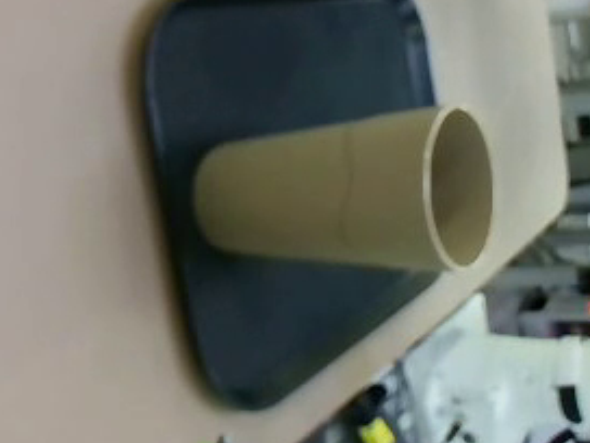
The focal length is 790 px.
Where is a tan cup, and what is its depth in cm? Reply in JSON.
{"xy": [385, 190], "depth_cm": 37.2}
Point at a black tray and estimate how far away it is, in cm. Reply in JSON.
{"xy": [246, 59], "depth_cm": 50.0}
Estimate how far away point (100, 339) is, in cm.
38.5
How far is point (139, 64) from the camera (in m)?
0.421
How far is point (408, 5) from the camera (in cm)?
67.9
